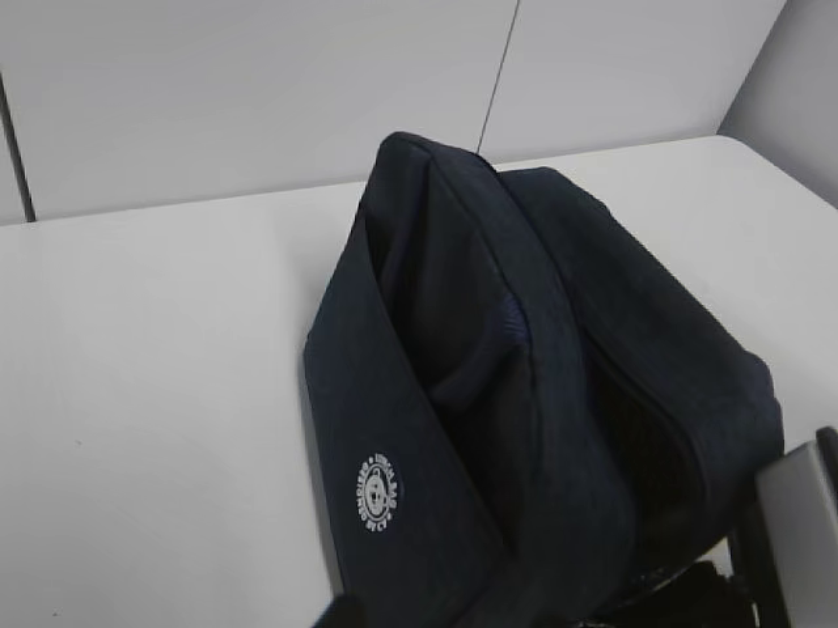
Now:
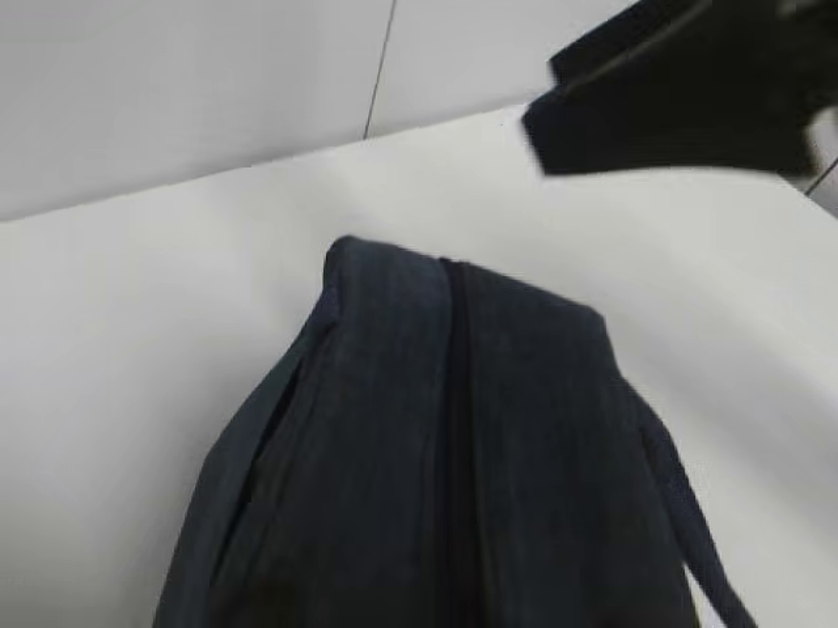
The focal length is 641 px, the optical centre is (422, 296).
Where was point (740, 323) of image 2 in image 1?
[784, 331]
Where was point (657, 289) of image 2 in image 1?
[707, 293]
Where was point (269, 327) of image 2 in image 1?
hidden
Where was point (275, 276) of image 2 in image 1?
hidden
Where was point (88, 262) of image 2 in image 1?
[243, 203]
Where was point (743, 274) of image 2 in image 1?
[793, 294]
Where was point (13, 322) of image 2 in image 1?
[187, 232]
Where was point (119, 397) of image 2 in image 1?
[251, 290]
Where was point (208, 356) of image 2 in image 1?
[318, 277]
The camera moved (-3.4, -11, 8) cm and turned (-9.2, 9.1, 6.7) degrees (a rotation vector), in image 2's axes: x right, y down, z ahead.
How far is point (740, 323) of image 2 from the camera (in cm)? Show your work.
In image 1: (784, 331)
Lens distortion: small
Without the rotation = (784, 331) rotated by (9.2, -9.1, -6.7) degrees = (658, 195)
Shift in y = 195 - 323 = -128 px
Pixels from centre = 195 - 296 = -101 px
Depth = (focal length * move down - pixels from centre * move ahead) / shift = (641 * (-11) - (-101) * 8) / (-128) = (-7051 - (-808)) / (-128) = -6243 / (-128) = 48.8 cm
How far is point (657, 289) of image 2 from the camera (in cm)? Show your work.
In image 1: (707, 293)
Lens distortion: small
Without the rotation = (707, 293) rotated by (9.2, -9.1, -6.7) degrees = (588, 166)
Shift in y = 166 - 289 = -123 px
Pixels from centre = 166 - 296 = -130 px
Depth = (focal length * move down - pixels from centre * move ahead) / shift = (641 * (-11) - (-130) * 8) / (-123) = (-7051 - (-1040)) / (-123) = -6011 / (-123) = 48.9 cm
